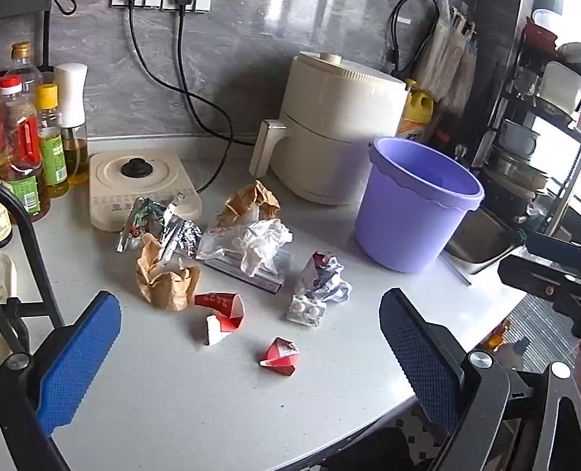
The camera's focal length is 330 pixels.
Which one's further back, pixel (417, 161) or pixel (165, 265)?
pixel (417, 161)
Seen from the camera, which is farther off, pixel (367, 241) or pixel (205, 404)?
pixel (367, 241)
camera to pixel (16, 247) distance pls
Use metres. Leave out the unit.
0.332
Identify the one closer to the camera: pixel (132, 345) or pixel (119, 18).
pixel (132, 345)
